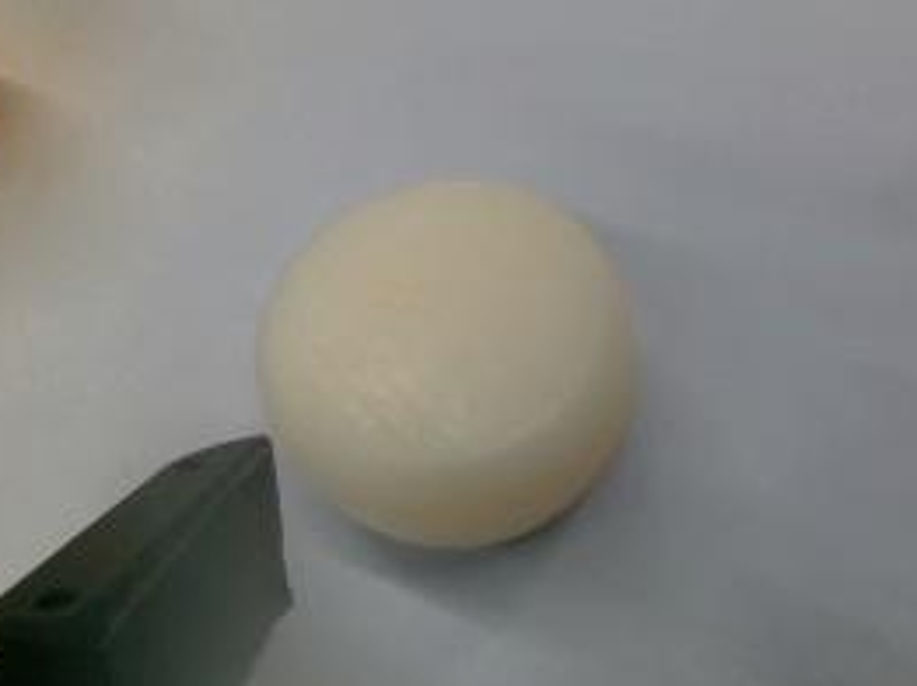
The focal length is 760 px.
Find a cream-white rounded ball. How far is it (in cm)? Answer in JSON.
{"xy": [449, 358], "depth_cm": 12.6}
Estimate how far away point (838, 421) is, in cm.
15.2
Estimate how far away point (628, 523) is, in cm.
14.8
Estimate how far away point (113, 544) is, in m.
0.07
